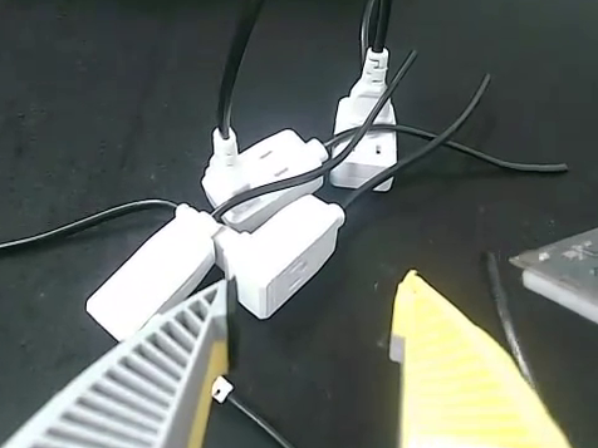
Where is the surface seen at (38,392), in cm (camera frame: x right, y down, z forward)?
(-9.4, 6.0, 20.4)

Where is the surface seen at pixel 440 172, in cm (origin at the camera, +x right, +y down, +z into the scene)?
(6.9, -2.5, 28.5)

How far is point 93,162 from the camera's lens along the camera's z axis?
10.48 inches

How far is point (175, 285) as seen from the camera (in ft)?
0.670

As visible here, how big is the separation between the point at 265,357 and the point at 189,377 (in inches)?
5.12

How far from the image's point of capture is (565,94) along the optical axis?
1.080 feet

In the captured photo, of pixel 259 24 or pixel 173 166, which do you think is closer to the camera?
pixel 173 166

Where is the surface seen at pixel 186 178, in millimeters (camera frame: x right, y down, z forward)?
(-53, -21, 266)

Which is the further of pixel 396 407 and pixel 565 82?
pixel 565 82

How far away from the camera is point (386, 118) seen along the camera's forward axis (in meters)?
0.270

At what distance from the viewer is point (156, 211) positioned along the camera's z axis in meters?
0.254

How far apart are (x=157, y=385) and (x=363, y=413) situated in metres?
0.137

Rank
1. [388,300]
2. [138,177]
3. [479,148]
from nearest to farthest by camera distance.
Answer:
[388,300] < [138,177] < [479,148]

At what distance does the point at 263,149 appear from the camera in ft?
0.815

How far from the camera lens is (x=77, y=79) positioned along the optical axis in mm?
297

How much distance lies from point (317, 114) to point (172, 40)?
0.323 feet

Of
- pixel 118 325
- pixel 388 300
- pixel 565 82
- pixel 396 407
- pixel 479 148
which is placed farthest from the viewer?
pixel 565 82

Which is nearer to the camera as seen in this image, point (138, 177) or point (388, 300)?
point (388, 300)

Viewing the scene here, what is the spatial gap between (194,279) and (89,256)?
0.054 m

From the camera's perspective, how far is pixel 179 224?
0.213 meters

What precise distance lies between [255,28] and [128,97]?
9.3 centimetres

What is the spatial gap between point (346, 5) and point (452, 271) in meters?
0.195

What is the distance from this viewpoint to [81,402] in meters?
0.087
